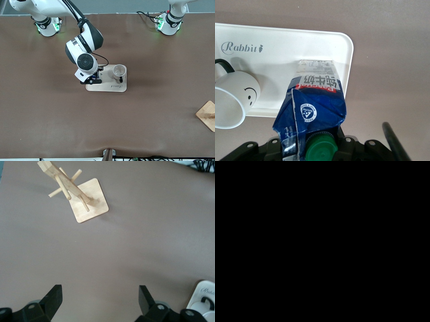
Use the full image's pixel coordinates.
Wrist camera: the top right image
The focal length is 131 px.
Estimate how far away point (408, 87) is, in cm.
32.5
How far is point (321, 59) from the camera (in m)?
0.284
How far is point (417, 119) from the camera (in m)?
0.372
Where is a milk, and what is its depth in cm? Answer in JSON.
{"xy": [314, 107], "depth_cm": 11.8}
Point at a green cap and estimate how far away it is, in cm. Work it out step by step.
Location: (320, 151)
Edge pixels: (306, 147), (337, 147)
Size in pixels = 337 - 306 = 31 px
Real size: about 2.6 cm
Distance = focal length * real size / size in pixels = 131 * 2.6 / 31 = 11.0 cm
